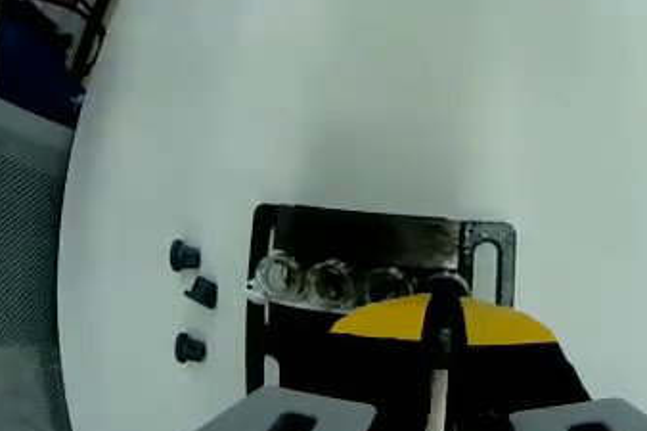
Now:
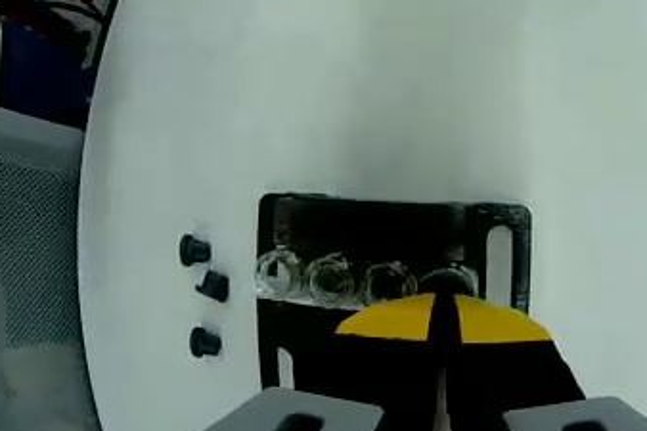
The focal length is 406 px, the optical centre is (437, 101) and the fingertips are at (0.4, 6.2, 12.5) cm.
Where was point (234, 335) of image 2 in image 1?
[220, 342]
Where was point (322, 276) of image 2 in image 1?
[321, 280]
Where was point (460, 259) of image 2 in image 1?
[453, 267]
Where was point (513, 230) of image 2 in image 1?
[499, 246]
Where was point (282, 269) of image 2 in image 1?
[282, 272]
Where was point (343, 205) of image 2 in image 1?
[338, 216]
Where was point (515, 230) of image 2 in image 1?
[500, 246]
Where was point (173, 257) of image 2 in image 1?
[162, 261]
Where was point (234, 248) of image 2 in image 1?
[224, 255]
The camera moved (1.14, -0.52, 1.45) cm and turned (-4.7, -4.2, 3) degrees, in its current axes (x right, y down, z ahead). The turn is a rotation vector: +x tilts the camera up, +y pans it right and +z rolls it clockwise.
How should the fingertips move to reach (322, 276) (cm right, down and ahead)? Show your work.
Match in image 1: (321, 280)
Lens distortion: large, but it has little effect on this depth
With the camera's turn undone = (321, 280) rotated by (4.7, 4.2, -3) degrees = (364, 244)
Parallax in x = 364 - 322 = 42 px
Pixels from centre = 364 - 437 = -73 px
Depth = (focal length * move right - pixels from centre * move ahead) / parallax = (406 * 1.14 - (-73) * 1.45) / 42 = (462.84 - (-105.85)) / 42 = 568.69 / 42 = 13.5 cm
Right of the camera ≈ -4.2 cm
Down from the camera ≈ 6.4 cm
From the fingertips = (right, down, depth) - fingertips = (-4.2, 6.4, 13.5) - (0.4, 6.2, 12.5) = (-4.6, 0.2, 1.0) cm
Between the fingers? maybe
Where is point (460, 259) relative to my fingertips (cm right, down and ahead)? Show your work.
Match in image 1: (453, 267)
Lens distortion: small
With the camera's turn undone = (453, 267) rotated by (4.7, 4.2, -3) degrees = (490, 228)
Parallax in y = 228 - 259 = -31 px
Pixels from centre = 228 - 101 = 127 px
Depth = (focal length * move down - pixels from centre * move ahead) / parallax = (406 * (-0.52) - 127 * 1.45) / (-31) = (-211.12 - 184.15) / (-31) = -395.27 / (-31) = 12.8 cm
Right of the camera ≈ 0.8 cm
Down from the camera ≈ 5.2 cm
From the fingertips = (right, down, depth) - fingertips = (0.8, 5.2, 12.8) - (0.4, 6.2, 12.5) = (0.4, -1.0, 0.3) cm
Between the fingers? yes
